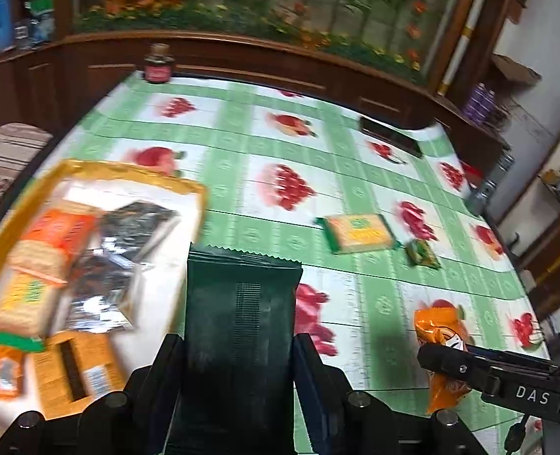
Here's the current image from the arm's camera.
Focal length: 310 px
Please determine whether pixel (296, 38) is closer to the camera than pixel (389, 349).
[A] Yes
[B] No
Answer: [B]
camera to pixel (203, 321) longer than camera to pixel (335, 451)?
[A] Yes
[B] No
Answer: [A]
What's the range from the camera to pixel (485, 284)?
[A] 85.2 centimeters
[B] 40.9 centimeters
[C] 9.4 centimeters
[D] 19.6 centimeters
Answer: [B]
